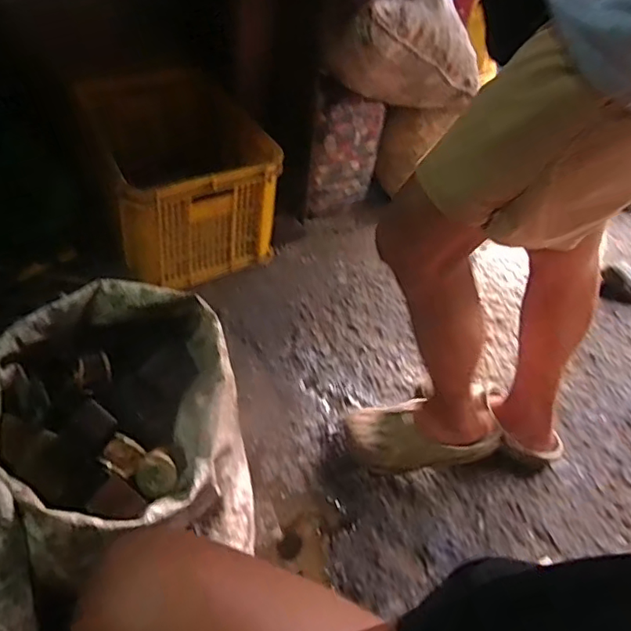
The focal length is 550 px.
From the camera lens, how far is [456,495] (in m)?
1.050

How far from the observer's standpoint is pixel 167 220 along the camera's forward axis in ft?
3.632

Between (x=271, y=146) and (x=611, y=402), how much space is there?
898 mm

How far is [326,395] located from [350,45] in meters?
0.705

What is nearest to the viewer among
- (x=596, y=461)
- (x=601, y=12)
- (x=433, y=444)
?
(x=601, y=12)

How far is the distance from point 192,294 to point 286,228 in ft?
1.870

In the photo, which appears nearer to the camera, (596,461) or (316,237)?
(596,461)

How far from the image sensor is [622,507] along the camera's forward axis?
3.468 ft

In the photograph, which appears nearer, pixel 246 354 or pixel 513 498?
pixel 513 498

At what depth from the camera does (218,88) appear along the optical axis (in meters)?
1.340

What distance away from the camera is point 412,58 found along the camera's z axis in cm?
107.2

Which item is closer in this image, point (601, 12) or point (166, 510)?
point (601, 12)

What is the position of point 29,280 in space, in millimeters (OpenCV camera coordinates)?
(-629, -83, 1203)

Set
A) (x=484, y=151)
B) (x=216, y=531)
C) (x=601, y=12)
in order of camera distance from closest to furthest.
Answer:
(x=601, y=12), (x=484, y=151), (x=216, y=531)

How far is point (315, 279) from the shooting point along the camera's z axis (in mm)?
1353

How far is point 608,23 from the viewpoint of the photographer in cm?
41.8

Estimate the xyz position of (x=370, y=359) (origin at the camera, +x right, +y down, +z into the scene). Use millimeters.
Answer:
(117, 82, 1231)

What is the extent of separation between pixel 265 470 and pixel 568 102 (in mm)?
801

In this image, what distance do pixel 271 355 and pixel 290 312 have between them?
12.2 cm

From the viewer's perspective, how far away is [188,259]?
1233mm

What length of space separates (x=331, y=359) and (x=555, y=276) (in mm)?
510

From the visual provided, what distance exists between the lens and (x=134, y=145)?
144.9 cm

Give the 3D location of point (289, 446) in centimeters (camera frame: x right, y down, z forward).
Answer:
(-5.0, 22.6, 108.3)
